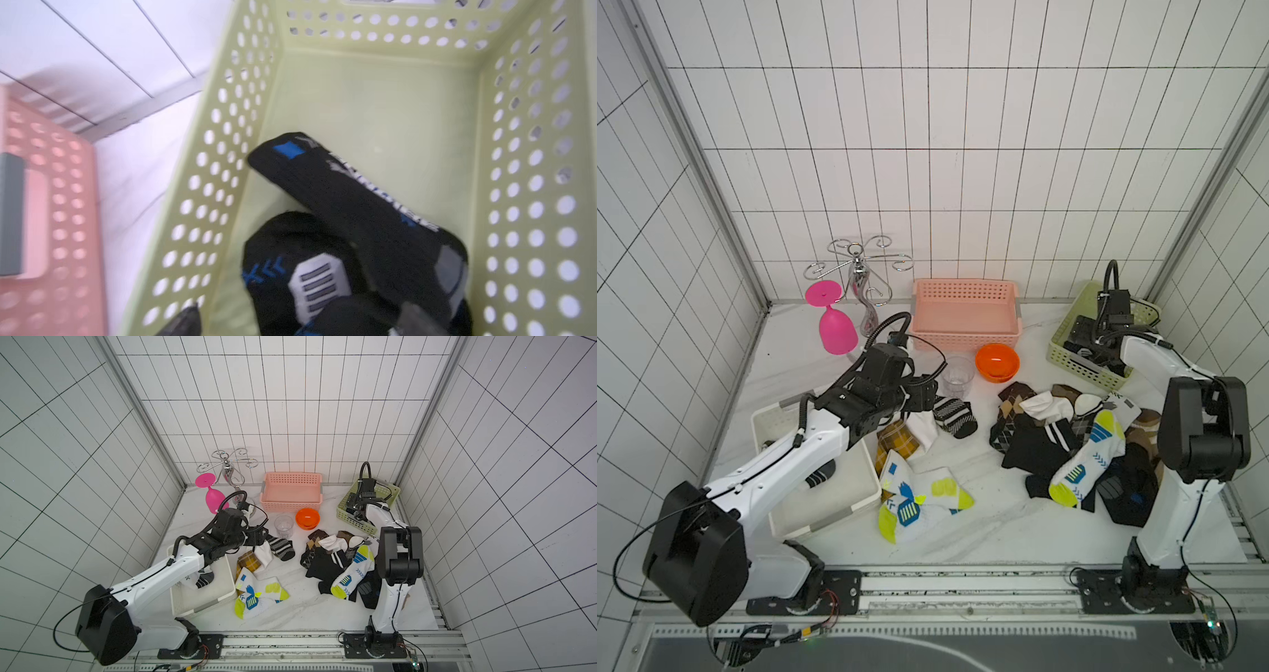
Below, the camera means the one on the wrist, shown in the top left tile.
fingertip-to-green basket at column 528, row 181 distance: 15.1 cm
